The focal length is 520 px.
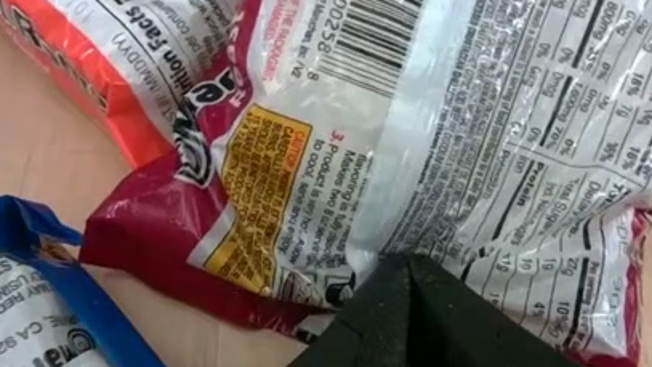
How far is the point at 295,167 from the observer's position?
87mm

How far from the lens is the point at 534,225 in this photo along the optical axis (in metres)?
0.09

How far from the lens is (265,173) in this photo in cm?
8.8

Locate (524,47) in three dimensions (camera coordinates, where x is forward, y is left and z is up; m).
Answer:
(0.080, -0.031, 0.021)

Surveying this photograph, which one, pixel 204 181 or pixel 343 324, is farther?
pixel 204 181

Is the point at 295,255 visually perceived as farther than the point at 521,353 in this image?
Yes

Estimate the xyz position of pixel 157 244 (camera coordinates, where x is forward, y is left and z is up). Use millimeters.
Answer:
(96, 31, -11)

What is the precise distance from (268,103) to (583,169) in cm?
5.5

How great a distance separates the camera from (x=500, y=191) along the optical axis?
9.1 centimetres

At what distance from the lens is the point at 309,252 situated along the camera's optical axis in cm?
9.6

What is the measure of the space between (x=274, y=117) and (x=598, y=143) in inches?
2.13

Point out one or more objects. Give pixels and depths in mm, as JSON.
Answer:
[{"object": "red-and-white packet", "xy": [510, 98], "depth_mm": 82}]

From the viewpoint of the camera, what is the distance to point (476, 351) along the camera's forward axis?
64 millimetres

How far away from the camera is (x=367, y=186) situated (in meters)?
0.09

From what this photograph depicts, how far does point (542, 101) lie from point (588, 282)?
0.04 meters

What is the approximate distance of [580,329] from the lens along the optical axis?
0.09m

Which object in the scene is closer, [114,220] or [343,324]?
[343,324]

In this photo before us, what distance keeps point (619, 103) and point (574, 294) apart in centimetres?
3.5
